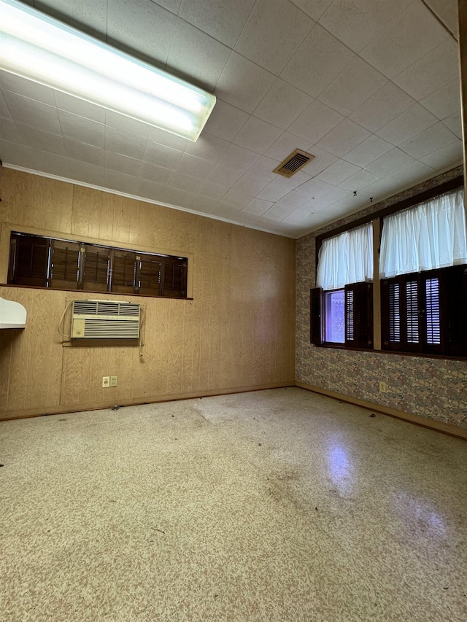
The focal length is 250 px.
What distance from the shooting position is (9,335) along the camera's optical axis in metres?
2.73

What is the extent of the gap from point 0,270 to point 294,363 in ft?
14.4

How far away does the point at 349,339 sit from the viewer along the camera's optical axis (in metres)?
3.65

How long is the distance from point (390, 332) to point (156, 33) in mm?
3591

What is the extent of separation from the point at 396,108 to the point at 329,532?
296 cm

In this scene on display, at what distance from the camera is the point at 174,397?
11.5ft

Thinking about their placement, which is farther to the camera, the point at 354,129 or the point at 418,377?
the point at 418,377

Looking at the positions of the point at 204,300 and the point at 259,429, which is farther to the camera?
the point at 204,300

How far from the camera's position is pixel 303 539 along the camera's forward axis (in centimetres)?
121

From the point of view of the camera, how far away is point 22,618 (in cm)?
85

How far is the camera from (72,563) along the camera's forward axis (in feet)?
3.48

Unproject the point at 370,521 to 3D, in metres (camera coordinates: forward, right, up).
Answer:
(1.34, 0.74, -1.14)

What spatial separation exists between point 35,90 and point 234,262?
2.84 metres

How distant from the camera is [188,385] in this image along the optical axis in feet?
11.9

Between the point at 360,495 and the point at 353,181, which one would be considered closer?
the point at 360,495

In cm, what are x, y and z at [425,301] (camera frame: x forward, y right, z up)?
(281, 219, 11)

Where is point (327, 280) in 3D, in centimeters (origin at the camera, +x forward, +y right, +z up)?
(404, 154, 50)

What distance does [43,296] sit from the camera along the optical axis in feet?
9.42

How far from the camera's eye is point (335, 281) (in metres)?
3.91

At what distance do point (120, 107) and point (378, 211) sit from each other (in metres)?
3.18

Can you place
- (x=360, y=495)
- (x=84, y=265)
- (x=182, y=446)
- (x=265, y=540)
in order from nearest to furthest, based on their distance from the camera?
(x=265, y=540), (x=360, y=495), (x=182, y=446), (x=84, y=265)

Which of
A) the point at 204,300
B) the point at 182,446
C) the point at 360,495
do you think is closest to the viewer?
the point at 360,495

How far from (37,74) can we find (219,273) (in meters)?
2.74
